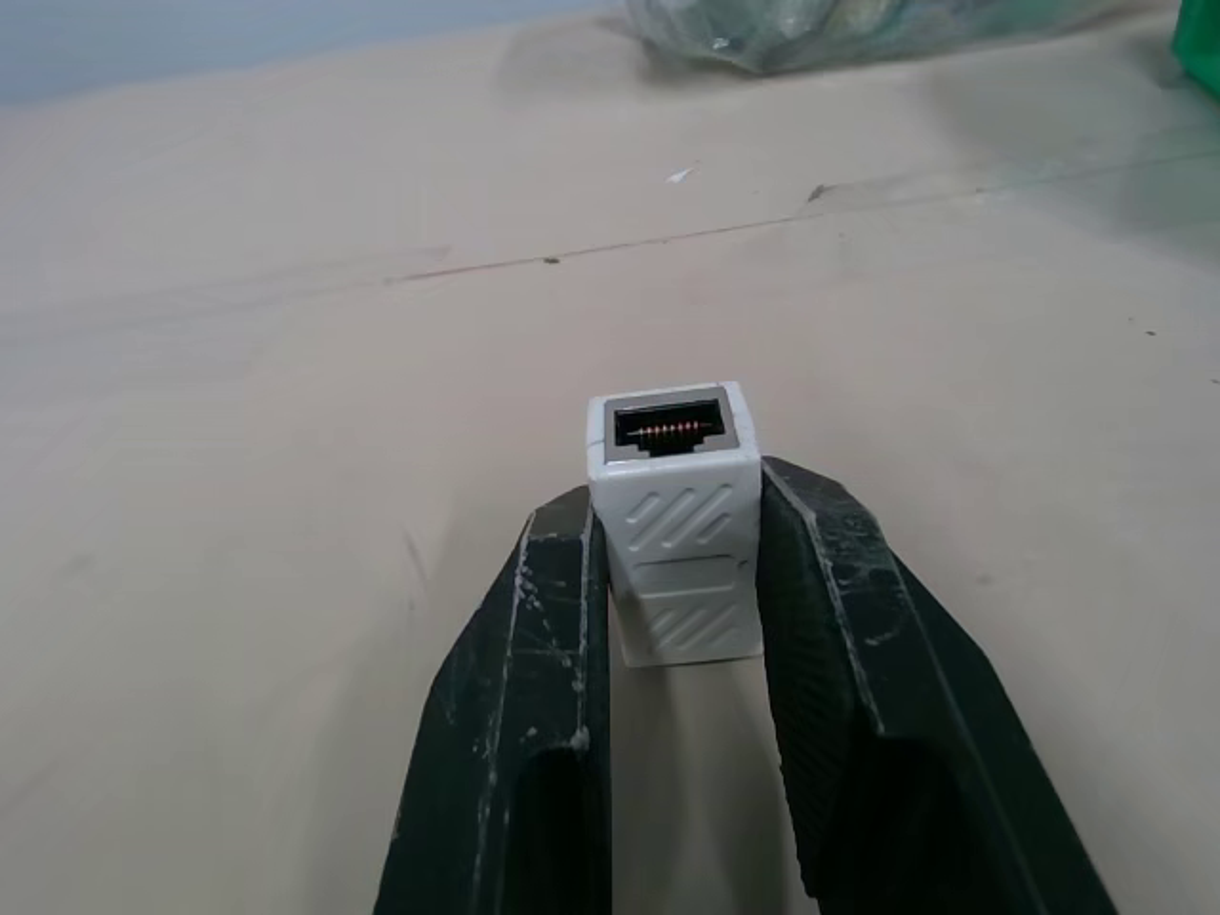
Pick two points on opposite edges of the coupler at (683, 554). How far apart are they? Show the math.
Real size ~ 3.7 cm
Edge pixels: (667, 388), (694, 662)
Apparent size = sqrt((694 - 667)**2 + (662 - 388)**2) = 275 px
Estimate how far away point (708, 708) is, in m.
0.097
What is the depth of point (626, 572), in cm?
9.3
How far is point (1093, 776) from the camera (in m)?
0.084
